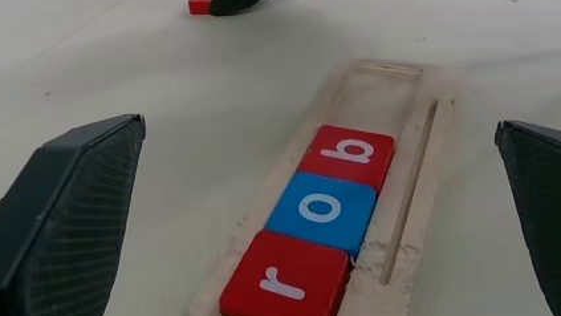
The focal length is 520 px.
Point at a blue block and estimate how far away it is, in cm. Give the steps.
Position in the image: (321, 210)
Edge pixels: (281, 195), (368, 224)
Size in pixels = √((368 − 281)² + (224 − 195)²) = 92 px
Real size ≈ 3.3 cm
Depth = focal length × real size / size in pixels = 520 × 3.3 / 92 = 18.7 cm
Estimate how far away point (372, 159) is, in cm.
21.1
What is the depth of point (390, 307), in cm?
15.8
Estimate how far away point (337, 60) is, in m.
0.32
